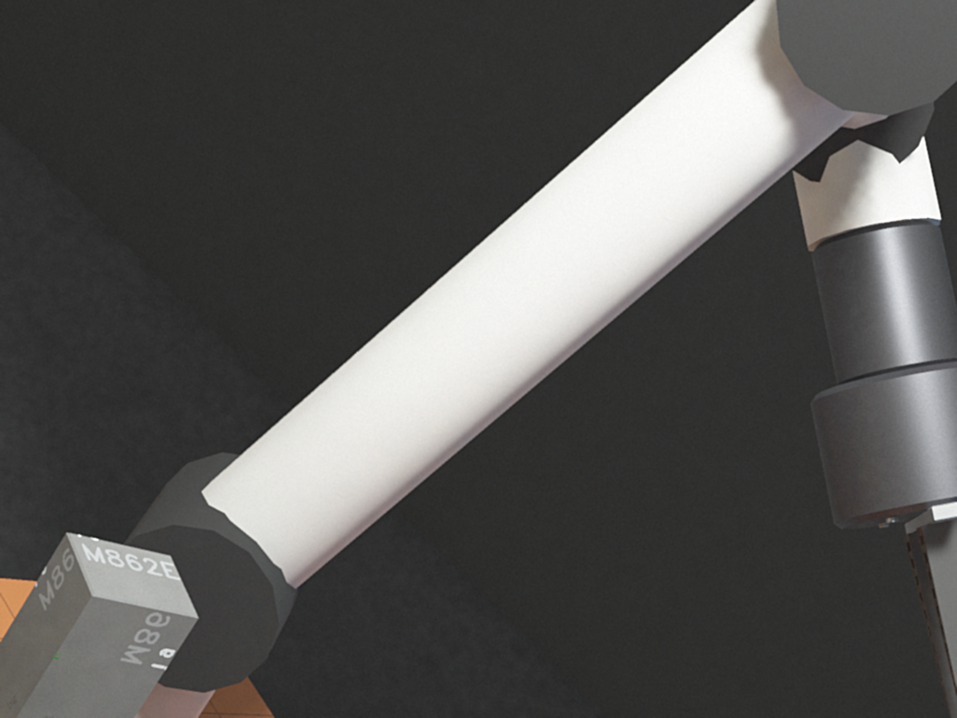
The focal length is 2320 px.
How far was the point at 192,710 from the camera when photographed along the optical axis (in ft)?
3.261

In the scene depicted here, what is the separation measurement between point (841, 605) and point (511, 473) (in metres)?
0.562

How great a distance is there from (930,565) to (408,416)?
0.220 m

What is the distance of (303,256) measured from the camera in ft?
12.223

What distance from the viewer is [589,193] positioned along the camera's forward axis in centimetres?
88.8

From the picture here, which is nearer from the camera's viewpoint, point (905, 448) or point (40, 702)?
point (40, 702)

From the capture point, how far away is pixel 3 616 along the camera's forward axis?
1117mm

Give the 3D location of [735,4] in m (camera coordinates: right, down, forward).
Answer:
(0.366, -0.507, 3.318)

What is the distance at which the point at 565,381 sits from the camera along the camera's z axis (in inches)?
137.04

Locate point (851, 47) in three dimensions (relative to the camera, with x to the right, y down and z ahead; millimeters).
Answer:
(135, -112, 838)

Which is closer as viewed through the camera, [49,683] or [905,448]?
[49,683]

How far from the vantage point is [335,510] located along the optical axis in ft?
3.085

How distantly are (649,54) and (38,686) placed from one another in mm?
2629

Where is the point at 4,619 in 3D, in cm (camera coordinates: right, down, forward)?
(-22.8, 12.5, 111.6)

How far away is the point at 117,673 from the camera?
86.9 centimetres

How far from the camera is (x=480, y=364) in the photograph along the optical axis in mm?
910

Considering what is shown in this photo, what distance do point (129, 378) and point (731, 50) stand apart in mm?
2723

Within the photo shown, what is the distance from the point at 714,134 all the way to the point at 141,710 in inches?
13.65

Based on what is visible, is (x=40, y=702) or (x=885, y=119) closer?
(x=40, y=702)

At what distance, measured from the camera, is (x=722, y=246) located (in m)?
3.339

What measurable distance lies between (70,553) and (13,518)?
2.193 meters
